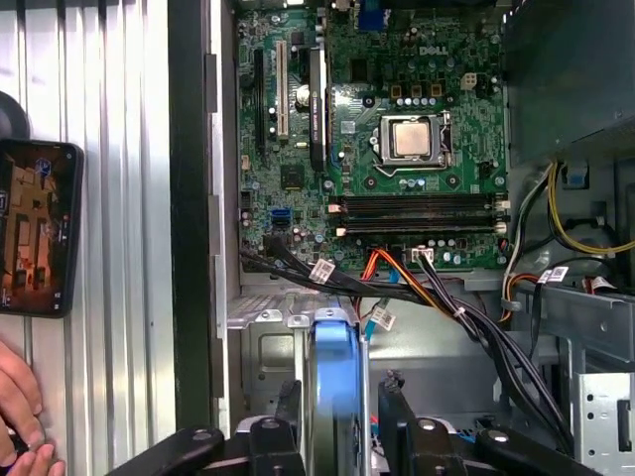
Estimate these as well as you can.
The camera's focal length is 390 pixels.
Question: What's the distance from my viewpoint to the surface at (329, 143) (mm)? No need to be exact. Number only.
Answer: 334

Question: How far off is the surface at (43, 242) from whoever took this picture (mm)? No need to be exact. Number only.
Answer: 366

Question: If I'm looking through this camera, how far away is the surface at (219, 267) (mm)? No need to be exact. Number only.
Answer: 208

Question: How far does the camera sit from the surface at (225, 344) (mm)? No need to be exact. Number only.
Answer: 209

